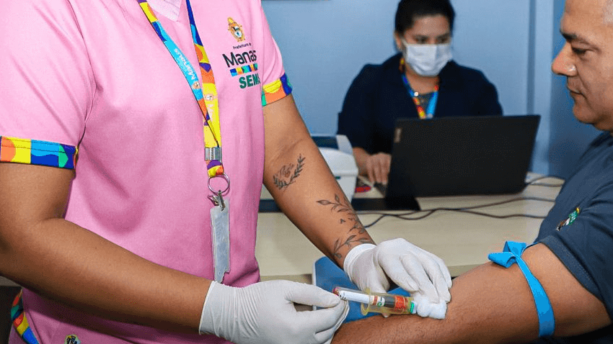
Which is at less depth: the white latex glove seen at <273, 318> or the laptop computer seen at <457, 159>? white latex glove
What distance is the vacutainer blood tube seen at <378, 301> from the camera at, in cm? 116.7
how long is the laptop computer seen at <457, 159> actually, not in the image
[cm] 39.7
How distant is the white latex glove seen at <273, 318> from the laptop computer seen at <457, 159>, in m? 1.062
